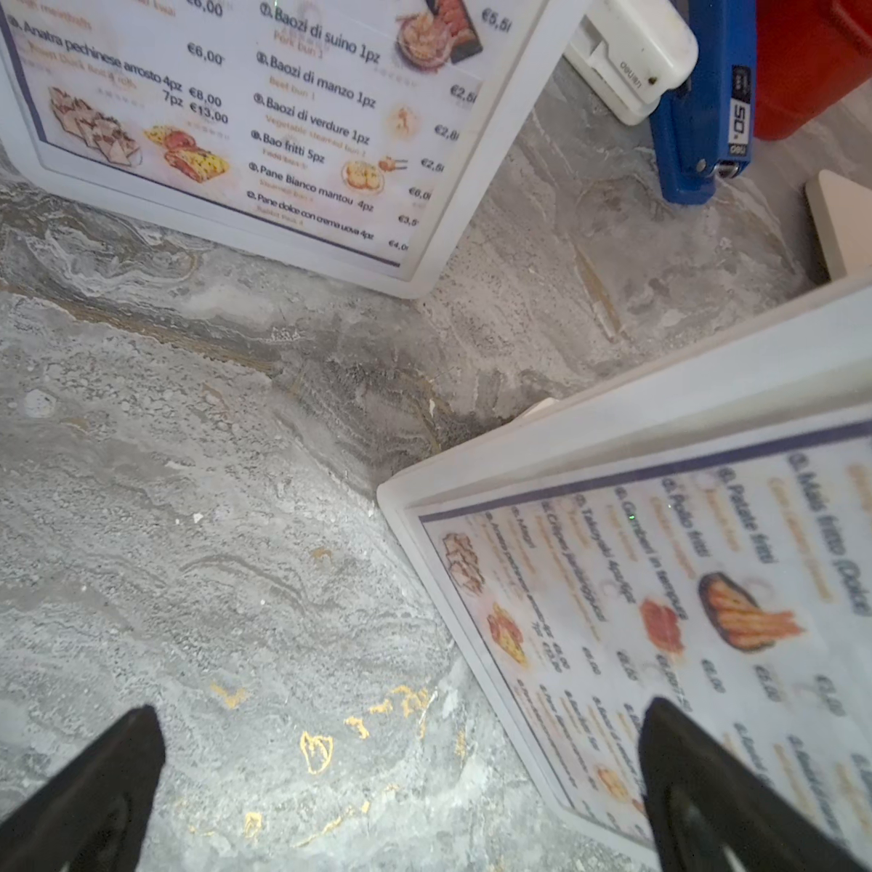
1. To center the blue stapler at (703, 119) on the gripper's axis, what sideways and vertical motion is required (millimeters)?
It's 158 millimeters right and 115 millimeters up.
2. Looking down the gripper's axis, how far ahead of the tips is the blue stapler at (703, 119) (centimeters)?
The blue stapler at (703, 119): 23.4 centimeters.
